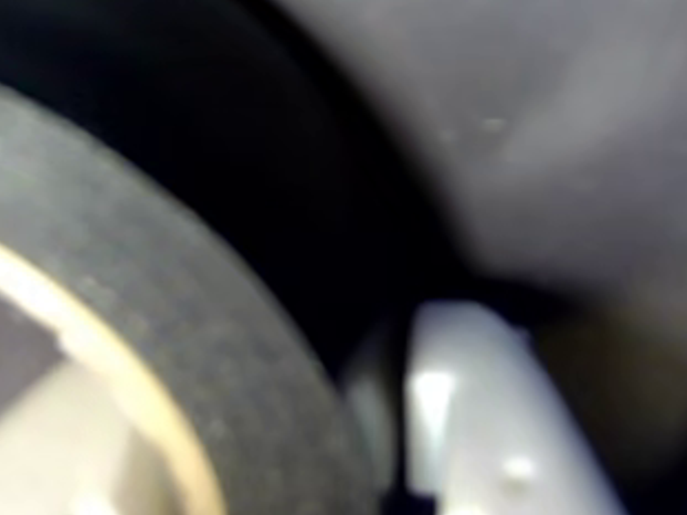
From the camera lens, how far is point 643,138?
4.02 inches

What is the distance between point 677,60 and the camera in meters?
0.10

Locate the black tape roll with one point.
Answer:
(74,266)

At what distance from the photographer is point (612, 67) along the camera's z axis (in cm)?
9.7

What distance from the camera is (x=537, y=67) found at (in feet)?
0.32

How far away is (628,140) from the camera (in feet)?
0.34
